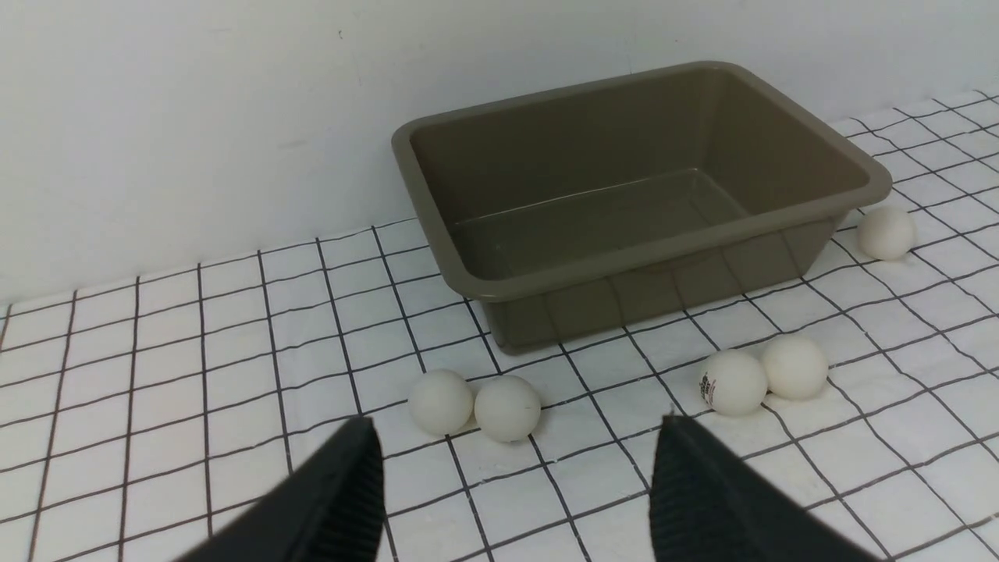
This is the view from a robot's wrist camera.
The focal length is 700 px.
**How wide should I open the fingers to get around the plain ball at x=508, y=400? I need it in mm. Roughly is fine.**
40

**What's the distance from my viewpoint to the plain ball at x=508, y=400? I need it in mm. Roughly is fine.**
420

